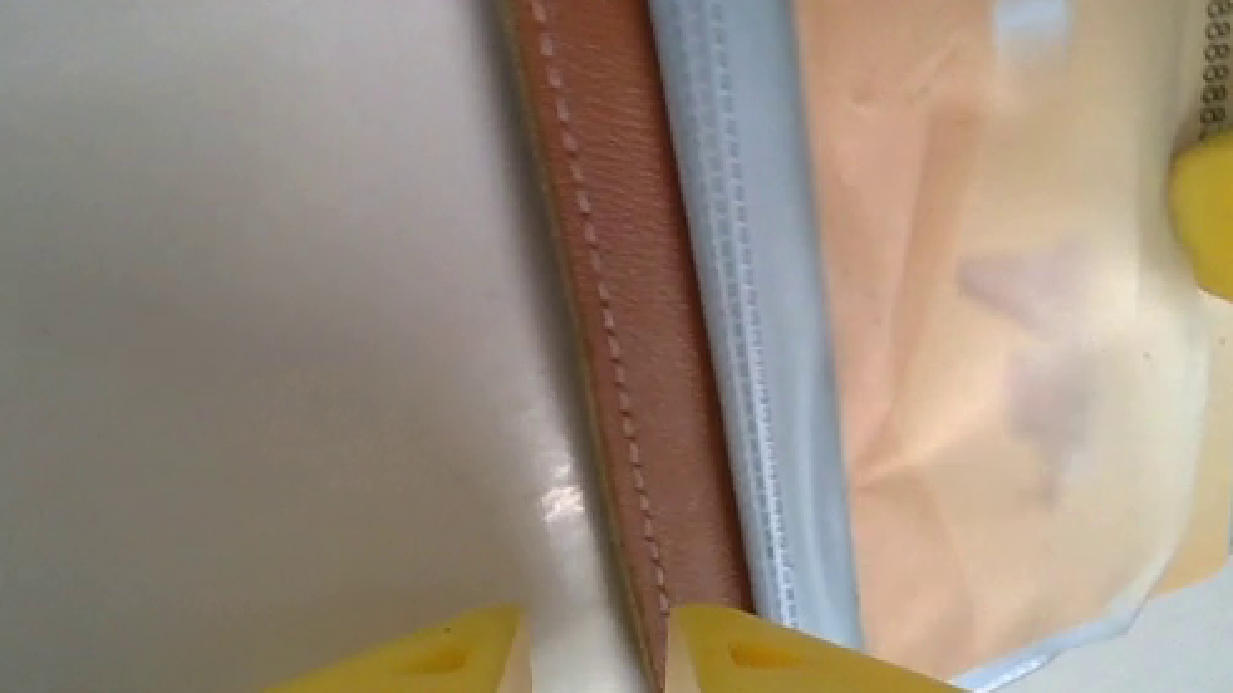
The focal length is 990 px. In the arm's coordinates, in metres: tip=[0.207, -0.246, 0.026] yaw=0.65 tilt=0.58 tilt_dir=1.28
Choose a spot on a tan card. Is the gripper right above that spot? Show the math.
Tan card: pixel (1008, 262)
Where the gripper would land: (538, 598)
Offset right in the picture ≈ 0.049 m
Offset up in the picture ≈ 0.034 m
Picture right, in the arm's axes = (cos(yaw), sin(yaw)) = (cos(0.65), sin(0.65)) = (0.796, 0.605)
Picture up, in the arm's axes = (-sin(yaw), cos(yaw)) = (-0.605, 0.796)
Move = offset right × picture right + offset up × picture up = 0.049 × (0.796, 0.605) + 0.034 × (-0.605, 0.796) = (0.018, 0.057) m
Target = tip + move = (0.207, -0.246) + (0.018, 0.057) = (0.225, -0.189) m
Distance to move = √(0.018² + 0.057²) = 0.060 m
Lined up (within 0.02 m)? 0.060 ≥ 0.02, so no
